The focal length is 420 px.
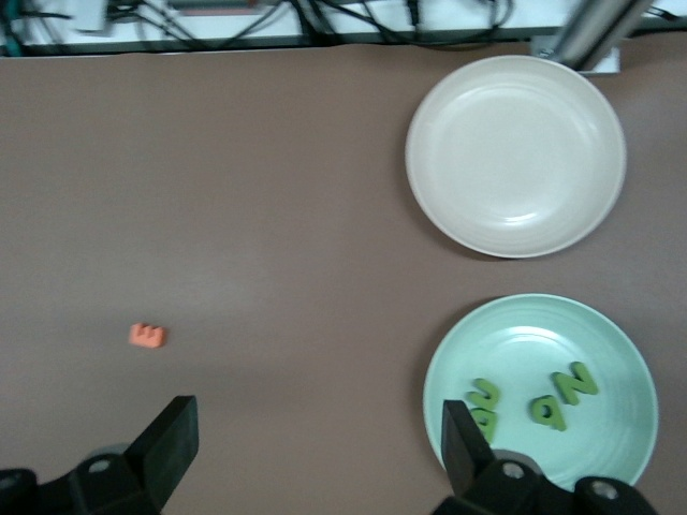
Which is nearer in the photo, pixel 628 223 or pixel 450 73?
pixel 628 223

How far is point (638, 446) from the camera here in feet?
1.163

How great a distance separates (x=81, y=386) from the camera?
436 mm

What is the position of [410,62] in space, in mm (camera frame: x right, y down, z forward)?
(67, -210, 436)

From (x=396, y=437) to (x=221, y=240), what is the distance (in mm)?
265

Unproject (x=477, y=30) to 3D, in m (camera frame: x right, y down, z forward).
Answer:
(0.139, -0.247, 0.439)

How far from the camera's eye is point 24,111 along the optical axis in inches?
18.74

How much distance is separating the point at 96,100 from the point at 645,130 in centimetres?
58.4

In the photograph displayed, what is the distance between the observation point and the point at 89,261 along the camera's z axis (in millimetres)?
449

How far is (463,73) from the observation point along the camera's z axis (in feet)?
1.333

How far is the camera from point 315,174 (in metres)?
0.434

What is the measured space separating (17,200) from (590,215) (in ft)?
1.980

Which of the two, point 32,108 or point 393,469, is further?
point 32,108

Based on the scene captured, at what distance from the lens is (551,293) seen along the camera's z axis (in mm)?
399

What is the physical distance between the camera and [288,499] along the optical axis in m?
0.403

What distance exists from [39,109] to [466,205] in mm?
491

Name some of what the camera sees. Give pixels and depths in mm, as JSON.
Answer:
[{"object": "empty cream plate", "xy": [516, 157], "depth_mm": 411}, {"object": "orange letter", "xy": [148, 335], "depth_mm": 427}, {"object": "pale green plate", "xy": [536, 335], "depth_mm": 390}]

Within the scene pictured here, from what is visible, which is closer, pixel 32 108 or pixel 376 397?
pixel 376 397
